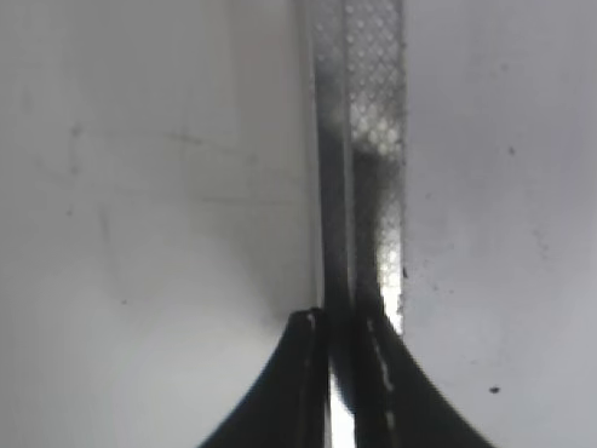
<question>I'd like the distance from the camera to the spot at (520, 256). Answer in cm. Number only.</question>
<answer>11</answer>
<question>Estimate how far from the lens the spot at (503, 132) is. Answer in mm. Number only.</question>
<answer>104</answer>
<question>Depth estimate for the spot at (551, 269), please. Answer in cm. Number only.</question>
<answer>11</answer>
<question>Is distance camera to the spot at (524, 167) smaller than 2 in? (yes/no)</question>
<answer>No.</answer>
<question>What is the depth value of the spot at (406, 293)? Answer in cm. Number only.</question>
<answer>11</answer>
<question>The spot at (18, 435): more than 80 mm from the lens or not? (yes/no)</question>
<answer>Yes.</answer>
